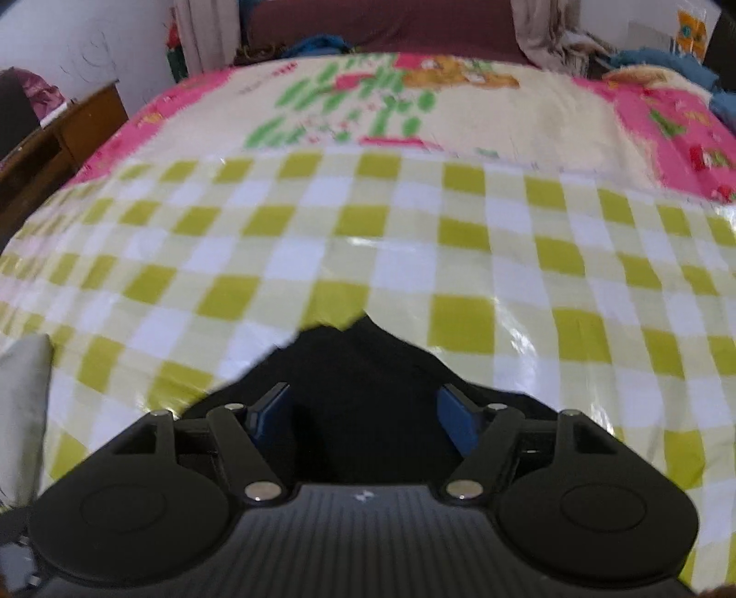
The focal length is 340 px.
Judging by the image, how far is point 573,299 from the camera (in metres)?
0.279

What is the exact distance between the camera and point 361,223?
35.6 cm

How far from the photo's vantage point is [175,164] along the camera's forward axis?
49.5 cm

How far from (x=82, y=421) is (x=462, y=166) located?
0.530m

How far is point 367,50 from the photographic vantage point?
1.400m

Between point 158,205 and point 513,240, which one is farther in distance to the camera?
point 158,205

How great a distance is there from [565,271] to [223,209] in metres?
0.412

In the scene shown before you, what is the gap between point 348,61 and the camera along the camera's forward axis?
787mm

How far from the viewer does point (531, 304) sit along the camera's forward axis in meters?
0.280

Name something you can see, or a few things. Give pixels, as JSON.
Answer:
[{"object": "wooden cabinet", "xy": [60, 137]}, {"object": "pants", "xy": [364, 369]}]

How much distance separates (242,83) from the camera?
790 millimetres

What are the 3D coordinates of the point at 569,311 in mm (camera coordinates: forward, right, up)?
(270, 184, 1)

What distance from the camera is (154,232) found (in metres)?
0.390

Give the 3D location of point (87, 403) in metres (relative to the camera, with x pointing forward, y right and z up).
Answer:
(0.246, -0.270, -0.089)

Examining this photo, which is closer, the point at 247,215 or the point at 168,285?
the point at 168,285

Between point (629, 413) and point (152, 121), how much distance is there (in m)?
1.181

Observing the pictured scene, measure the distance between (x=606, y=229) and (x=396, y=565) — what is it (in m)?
0.439

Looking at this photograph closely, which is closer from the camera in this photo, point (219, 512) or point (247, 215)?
point (219, 512)
